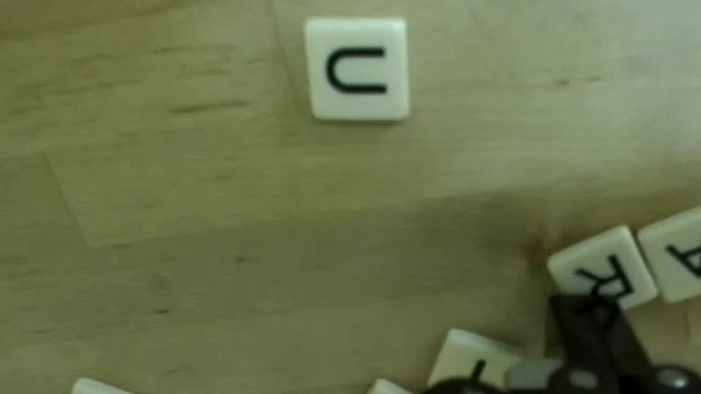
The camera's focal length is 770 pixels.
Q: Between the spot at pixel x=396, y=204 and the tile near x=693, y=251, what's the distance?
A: Just about 2.5 inches.
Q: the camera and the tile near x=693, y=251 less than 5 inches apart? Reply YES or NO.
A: NO
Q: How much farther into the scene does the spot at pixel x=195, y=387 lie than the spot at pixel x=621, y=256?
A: 1.5 inches farther.
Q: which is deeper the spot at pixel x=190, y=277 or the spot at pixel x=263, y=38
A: The spot at pixel x=190, y=277, it's more distant.
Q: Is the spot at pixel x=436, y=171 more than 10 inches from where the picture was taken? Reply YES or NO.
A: NO
